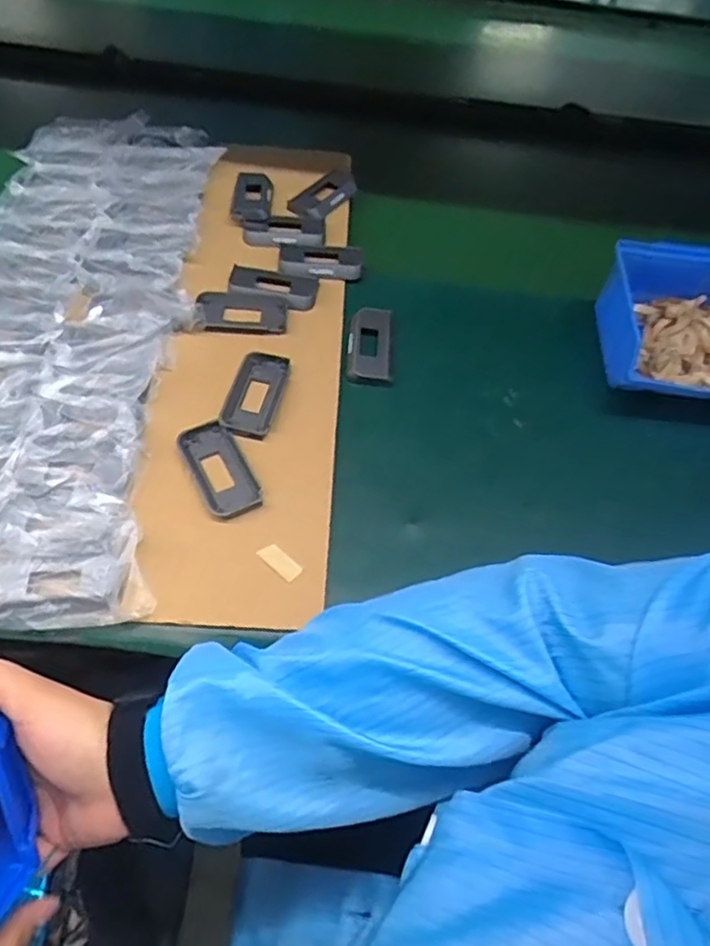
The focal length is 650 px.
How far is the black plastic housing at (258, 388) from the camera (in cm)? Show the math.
Endpoints: (271, 355), (239, 436)
Real size ~ 6.6 cm
Size in pixels = sqrt((271 - 239)**2 + (436 - 355)**2) = 87 px
Depth = focal length * real size / size in pixels = 650 * 6.6 / 87 = 49.3 cm
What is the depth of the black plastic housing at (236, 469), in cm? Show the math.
Endpoints: (199, 426), (242, 514)
Real size ~ 6.9 cm
Size in pixels = sqrt((242 - 199)**2 + (514 - 426)**2) = 98 px
Depth = focal length * real size / size in pixels = 650 * 6.9 / 98 = 45.8 cm
